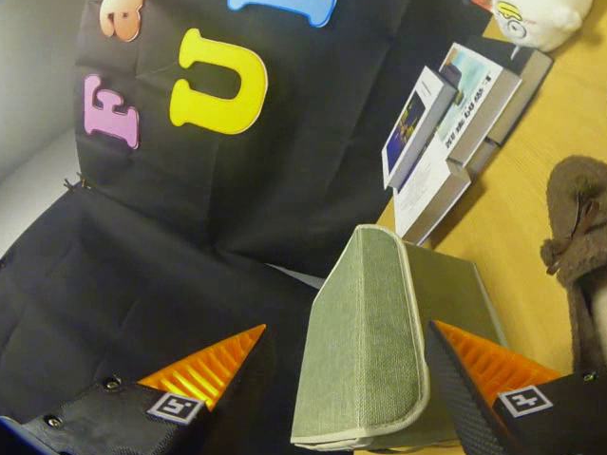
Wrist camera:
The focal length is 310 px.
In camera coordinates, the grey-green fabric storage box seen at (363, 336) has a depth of 8.8in.
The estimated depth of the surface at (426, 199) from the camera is 16.6in.
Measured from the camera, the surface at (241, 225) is 44.4in away.
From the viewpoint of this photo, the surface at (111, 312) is 32.3in away.
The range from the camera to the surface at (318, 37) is 25.3in.
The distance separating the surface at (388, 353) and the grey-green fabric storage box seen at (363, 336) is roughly 1.0in.
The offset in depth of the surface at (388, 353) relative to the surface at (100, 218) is -33.5in.
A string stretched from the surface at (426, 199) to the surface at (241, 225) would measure 32.0in.
